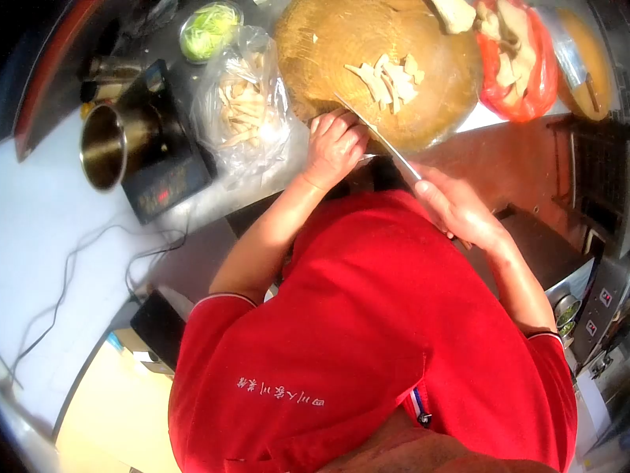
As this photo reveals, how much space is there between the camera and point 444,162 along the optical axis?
1240mm

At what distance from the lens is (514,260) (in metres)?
0.248

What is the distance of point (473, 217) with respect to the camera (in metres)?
0.261

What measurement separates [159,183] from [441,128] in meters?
0.649

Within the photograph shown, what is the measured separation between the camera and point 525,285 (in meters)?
0.242

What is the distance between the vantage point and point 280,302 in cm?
26.0

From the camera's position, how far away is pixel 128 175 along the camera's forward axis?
20.27 inches

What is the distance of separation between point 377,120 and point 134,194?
2.115ft

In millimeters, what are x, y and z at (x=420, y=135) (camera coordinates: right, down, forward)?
(186, -184, 380)

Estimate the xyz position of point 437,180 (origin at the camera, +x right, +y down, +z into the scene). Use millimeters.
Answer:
(163, -77, 290)

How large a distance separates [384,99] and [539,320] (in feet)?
1.450

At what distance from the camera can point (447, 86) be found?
13.00 inches

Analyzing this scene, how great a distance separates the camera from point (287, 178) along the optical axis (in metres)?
0.535

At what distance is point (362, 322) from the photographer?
0.697 feet

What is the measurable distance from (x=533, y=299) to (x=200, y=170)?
2.232 feet

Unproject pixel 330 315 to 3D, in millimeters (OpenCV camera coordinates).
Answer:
(14, 76, 228)
